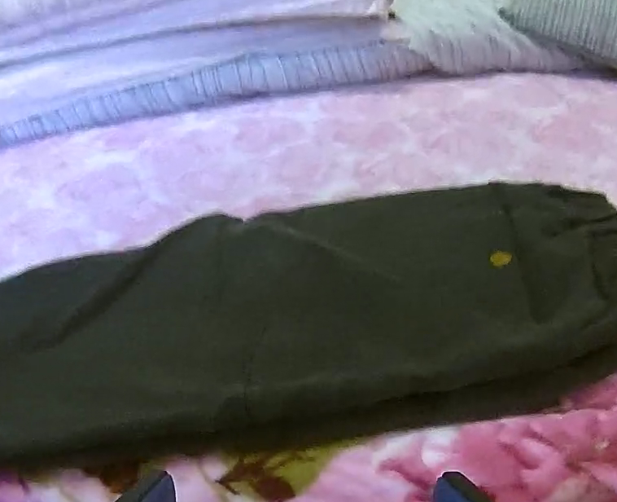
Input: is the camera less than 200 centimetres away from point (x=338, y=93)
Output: yep
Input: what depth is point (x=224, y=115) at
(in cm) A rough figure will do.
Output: 93 centimetres
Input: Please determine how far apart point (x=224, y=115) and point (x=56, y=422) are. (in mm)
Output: 680 millimetres
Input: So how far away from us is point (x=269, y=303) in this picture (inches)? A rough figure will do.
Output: 16 inches
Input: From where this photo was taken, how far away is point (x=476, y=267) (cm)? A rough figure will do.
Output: 41 centimetres
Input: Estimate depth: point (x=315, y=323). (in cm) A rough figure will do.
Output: 38 centimetres
